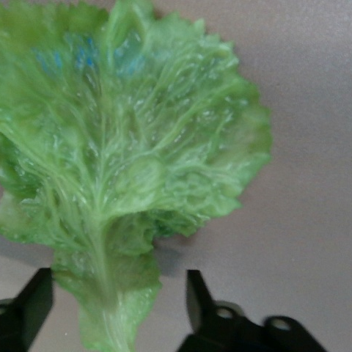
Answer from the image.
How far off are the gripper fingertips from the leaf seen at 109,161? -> About 8.7 cm.
